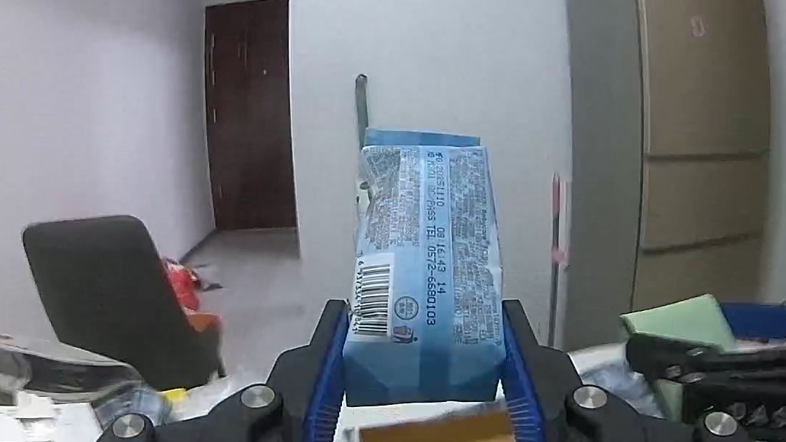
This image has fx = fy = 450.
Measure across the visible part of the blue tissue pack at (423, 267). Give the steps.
Actual span ≈ 3.9 cm
Opposite edges: (355, 267), (500, 267)
Span in the image = 500 − 355 = 145 px
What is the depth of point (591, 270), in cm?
139.9
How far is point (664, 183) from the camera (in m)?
1.049
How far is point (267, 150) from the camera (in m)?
3.914
